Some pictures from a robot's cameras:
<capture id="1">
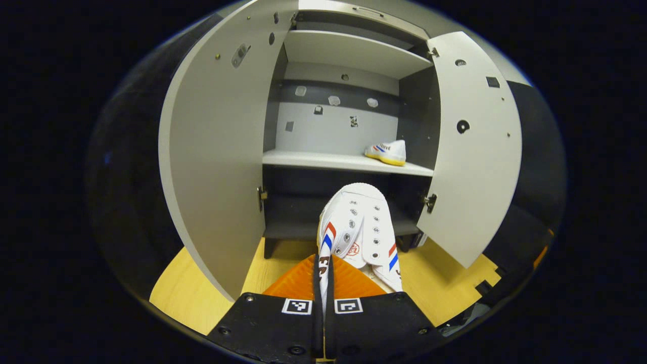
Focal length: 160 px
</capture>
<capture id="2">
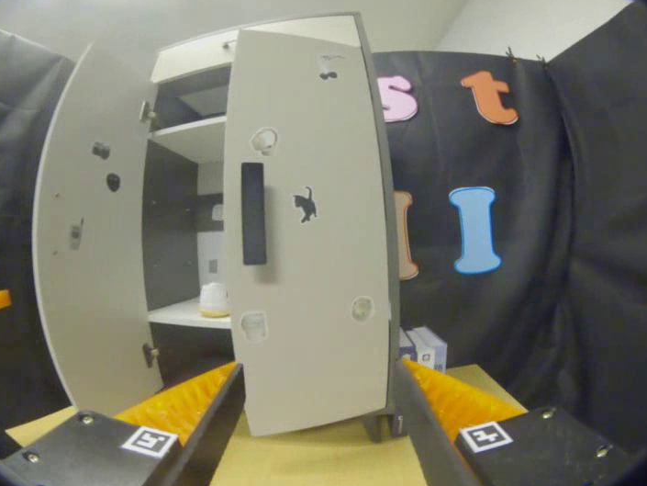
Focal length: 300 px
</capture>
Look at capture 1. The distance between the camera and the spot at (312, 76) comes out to 47.3 centimetres.
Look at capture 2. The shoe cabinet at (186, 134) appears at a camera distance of 56.7 centimetres.
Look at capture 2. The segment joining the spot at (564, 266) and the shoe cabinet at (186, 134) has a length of 126.8 centimetres.
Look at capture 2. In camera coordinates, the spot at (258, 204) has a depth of 38.8 centimetres.
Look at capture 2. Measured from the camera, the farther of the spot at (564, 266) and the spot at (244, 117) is the spot at (564, 266).
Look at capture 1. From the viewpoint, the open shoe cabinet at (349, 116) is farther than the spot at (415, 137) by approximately 8.0 centimetres.
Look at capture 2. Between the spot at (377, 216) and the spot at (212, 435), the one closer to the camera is the spot at (212, 435).
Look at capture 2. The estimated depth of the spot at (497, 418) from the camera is 7.5 centimetres.
